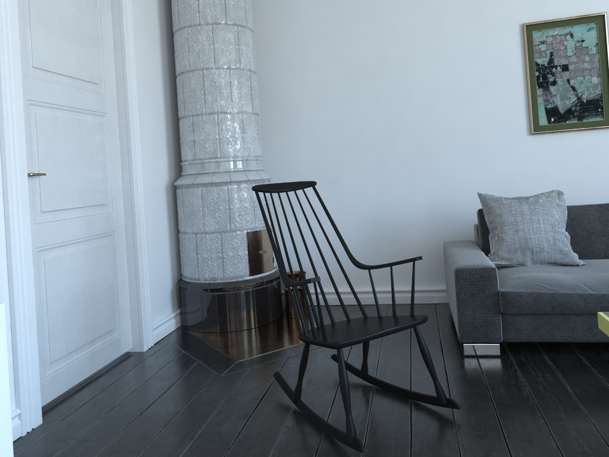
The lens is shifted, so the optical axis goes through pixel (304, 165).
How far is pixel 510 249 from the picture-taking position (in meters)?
3.18

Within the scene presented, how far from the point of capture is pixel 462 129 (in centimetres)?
392

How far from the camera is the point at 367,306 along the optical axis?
3.99 metres

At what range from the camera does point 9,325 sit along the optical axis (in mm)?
2256

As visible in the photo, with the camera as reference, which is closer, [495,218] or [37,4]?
[37,4]

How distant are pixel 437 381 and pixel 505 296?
2.48 ft

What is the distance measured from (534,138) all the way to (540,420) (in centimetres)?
224

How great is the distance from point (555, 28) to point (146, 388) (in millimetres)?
3560

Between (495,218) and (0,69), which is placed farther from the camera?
(495,218)

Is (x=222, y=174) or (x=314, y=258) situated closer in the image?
(x=222, y=174)

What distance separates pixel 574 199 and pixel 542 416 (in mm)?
2062

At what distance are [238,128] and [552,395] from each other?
8.06ft

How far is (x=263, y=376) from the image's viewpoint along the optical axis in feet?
8.99

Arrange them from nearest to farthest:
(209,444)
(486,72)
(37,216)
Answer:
(209,444)
(37,216)
(486,72)

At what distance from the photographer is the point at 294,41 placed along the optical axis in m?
4.18

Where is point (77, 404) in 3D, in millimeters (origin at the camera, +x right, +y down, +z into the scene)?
(-1099, 1156, 2536)

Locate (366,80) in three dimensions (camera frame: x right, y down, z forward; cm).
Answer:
(48, -66, 407)

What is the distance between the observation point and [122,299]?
3.22 metres

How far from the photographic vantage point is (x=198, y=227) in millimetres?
3628

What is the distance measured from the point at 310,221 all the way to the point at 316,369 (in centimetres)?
151

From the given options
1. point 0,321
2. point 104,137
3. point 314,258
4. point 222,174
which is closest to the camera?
point 0,321

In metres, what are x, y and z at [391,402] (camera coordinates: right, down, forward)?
(0.39, 1.05, 2.33)

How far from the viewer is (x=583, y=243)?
3.34 m
